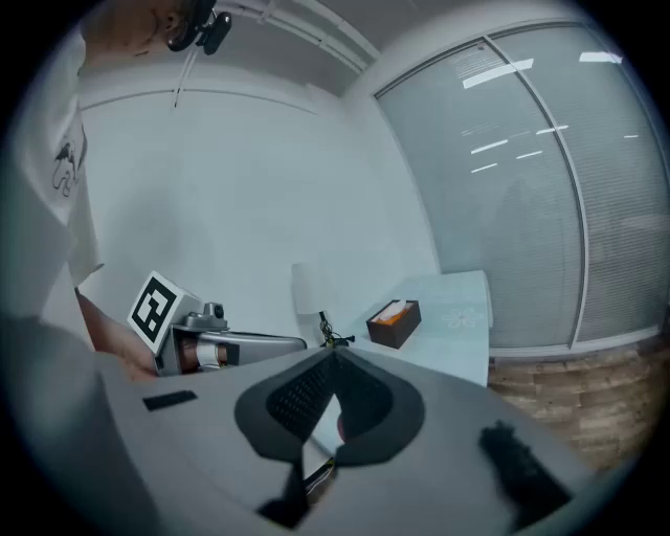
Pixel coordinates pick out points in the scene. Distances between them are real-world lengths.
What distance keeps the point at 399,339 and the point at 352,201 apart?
2.612 feet

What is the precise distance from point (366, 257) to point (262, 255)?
606 mm

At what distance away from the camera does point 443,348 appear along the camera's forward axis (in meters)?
0.412

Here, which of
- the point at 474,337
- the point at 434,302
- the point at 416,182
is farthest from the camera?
the point at 416,182

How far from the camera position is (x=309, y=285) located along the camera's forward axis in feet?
1.663

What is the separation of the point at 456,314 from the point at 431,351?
0.754ft

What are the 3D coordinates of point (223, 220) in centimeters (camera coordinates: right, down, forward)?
(-39.4, -16.1, 47.6)

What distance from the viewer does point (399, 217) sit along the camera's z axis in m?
1.151

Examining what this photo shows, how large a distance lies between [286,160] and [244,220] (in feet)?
1.256

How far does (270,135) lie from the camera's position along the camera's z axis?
621mm

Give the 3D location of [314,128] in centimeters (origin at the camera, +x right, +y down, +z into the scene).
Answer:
(-13.6, -88.0, 81.5)

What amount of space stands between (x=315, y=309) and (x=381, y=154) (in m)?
1.278

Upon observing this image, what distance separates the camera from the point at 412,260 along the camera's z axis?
3.805 feet

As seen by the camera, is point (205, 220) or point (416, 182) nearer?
point (205, 220)

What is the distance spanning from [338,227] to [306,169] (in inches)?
13.87

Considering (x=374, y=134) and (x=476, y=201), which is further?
(x=374, y=134)

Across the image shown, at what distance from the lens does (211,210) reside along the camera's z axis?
1.479 feet

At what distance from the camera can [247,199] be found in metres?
0.538

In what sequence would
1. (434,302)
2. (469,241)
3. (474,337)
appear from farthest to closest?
1. (469,241)
2. (434,302)
3. (474,337)

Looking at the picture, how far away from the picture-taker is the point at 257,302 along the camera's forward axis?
51.8cm

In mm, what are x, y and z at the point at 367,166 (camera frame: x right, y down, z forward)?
(257, -798, 1137)

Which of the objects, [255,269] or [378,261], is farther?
[378,261]

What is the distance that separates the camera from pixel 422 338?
496mm
